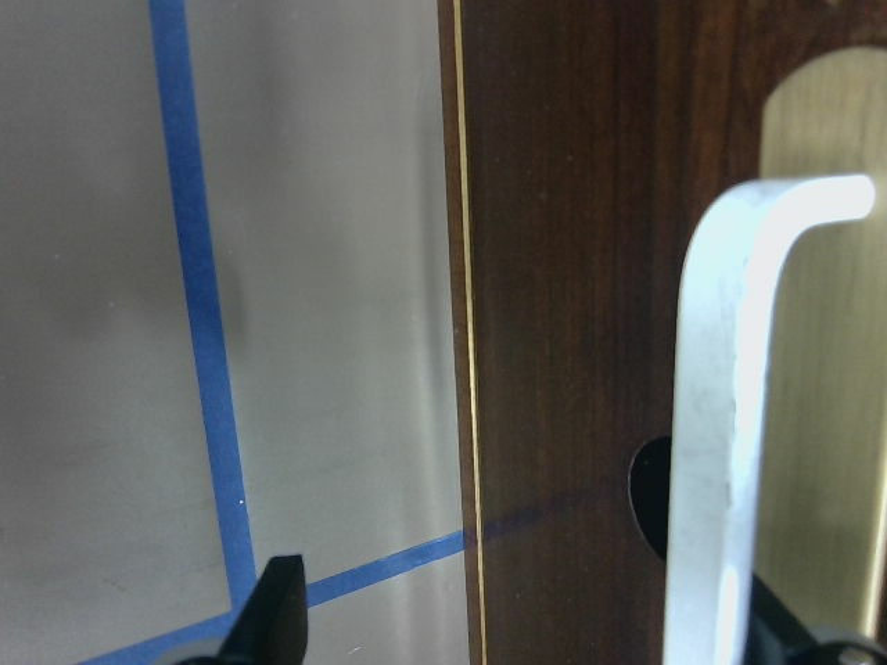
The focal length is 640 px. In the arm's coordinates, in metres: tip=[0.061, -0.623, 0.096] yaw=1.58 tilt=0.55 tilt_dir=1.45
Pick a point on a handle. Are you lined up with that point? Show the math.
Handle: pixel (746, 234)
Where the gripper would land: (345, 448)
Error right in the picture: about 0.007 m
Error up in the picture: about 0.082 m
Picture right, in the arm's axes = (cos(yaw), sin(yaw)) = (cos(1.58), sin(1.58)) = (-0.009, 1.000)
Picture up, in the arm's axes = (-sin(yaw), cos(yaw)) = (-1.000, -0.009)
Move = error right * picture right + error up * picture up = 0.007 * (-0.009, 1.000) + 0.082 * (-1.000, -0.009) = (-0.082, 0.006) m
New position = tip + move = (0.061, -0.623) + (-0.082, 0.006) = (-0.021, -0.617) m
Distance to move = sqrt((-0.082)^2 + 0.006^2) = 0.082 m
Lined up (within 0.02 m)? 0.082 >= 0.02, so no
